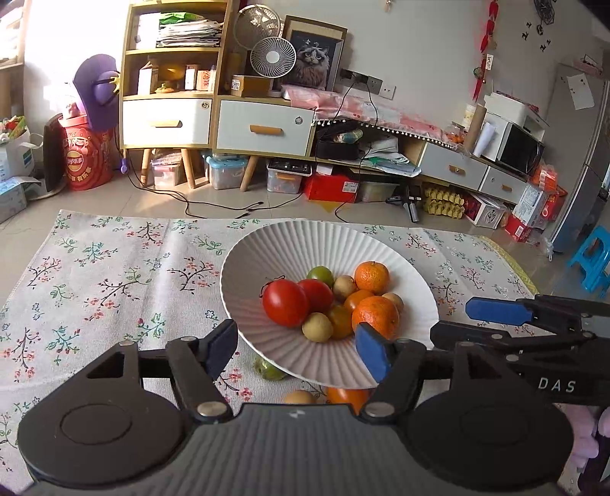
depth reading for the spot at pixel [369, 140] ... 1.147 m
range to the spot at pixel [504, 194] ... 1.367 m
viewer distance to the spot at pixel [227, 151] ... 1.024 m
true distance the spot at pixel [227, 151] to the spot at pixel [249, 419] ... 1.103 m
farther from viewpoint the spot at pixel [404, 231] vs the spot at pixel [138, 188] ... The spot at pixel [138, 188]
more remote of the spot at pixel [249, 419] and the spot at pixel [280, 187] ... The spot at pixel [280, 187]
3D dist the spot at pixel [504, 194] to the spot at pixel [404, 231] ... 1.478 m
